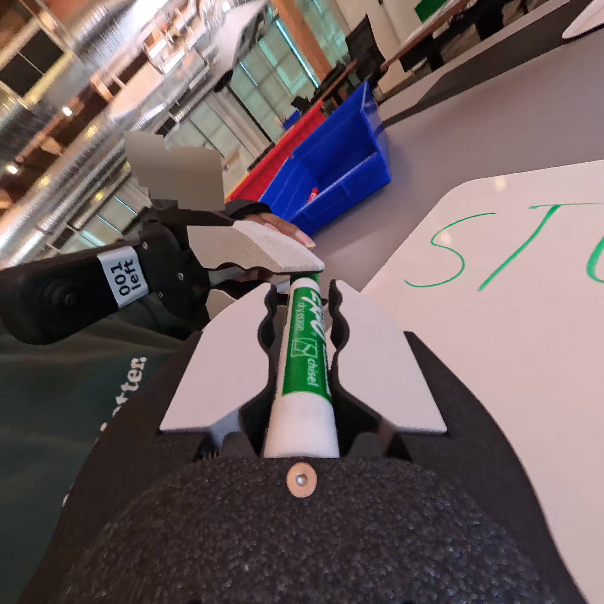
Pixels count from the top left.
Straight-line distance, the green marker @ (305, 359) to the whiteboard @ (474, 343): 124 mm.
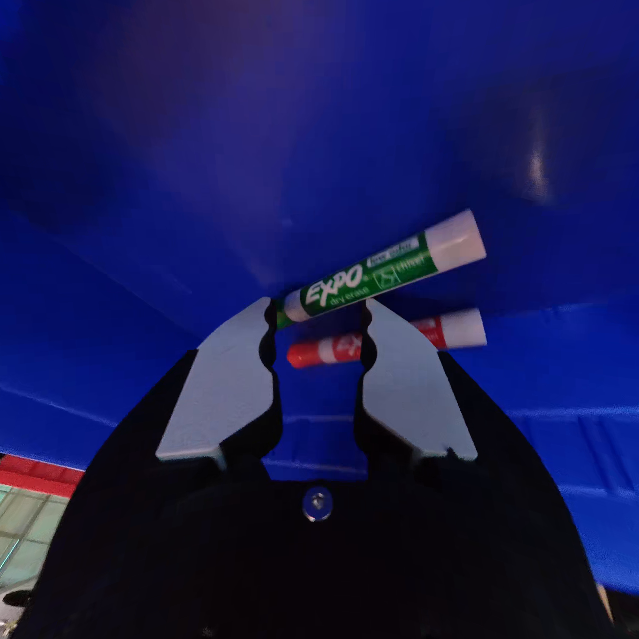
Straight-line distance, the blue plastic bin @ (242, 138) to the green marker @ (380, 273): 71 mm.
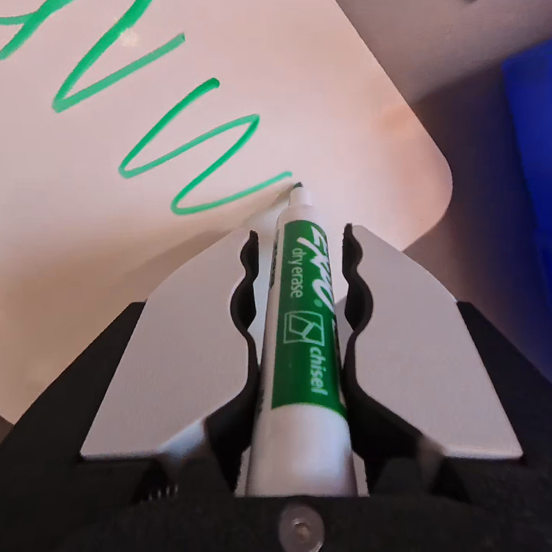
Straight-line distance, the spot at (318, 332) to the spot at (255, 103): 102 mm.
